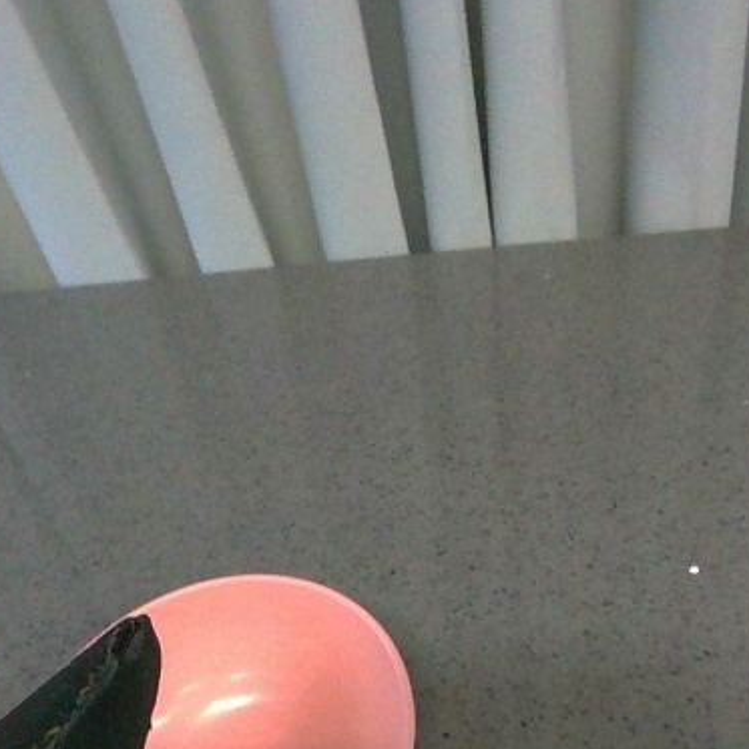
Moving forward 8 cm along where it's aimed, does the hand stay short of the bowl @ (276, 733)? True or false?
True.
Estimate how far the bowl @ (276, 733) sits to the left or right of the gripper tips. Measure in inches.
2.2 in to the left.
